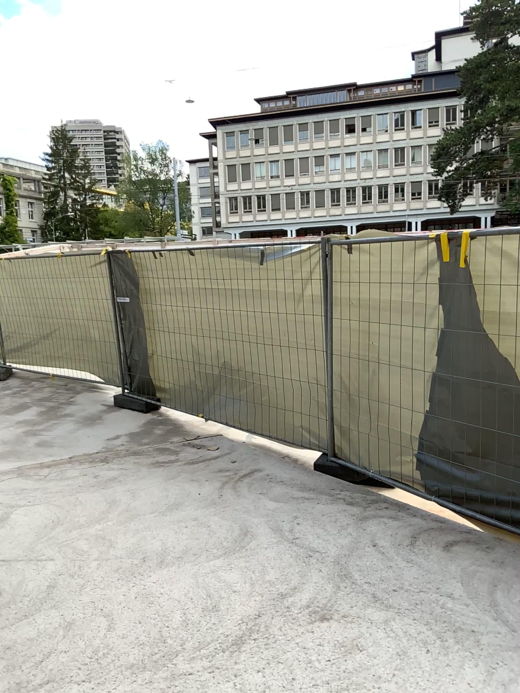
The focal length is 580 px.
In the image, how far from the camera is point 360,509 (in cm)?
387

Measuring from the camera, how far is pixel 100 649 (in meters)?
2.46

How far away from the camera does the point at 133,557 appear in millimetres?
3301

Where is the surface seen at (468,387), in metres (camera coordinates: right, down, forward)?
(1.34, 0.27, 3.72)

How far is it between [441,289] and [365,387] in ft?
3.80

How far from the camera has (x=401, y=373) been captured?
433 centimetres

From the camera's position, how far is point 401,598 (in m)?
2.74

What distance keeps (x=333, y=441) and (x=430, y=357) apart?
1.23 m

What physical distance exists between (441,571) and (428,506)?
37.2 inches

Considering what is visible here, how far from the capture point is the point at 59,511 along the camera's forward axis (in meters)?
4.09

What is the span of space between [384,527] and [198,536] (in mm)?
1148

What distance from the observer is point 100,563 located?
3.26 metres

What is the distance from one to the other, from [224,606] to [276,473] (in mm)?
1991

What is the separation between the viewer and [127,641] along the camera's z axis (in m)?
2.51

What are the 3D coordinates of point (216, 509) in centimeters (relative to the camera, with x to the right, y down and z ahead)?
(-31, 113, 398)

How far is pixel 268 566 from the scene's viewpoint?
3121mm

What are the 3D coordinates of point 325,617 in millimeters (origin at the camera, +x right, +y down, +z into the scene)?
(290, 1240, 2623)
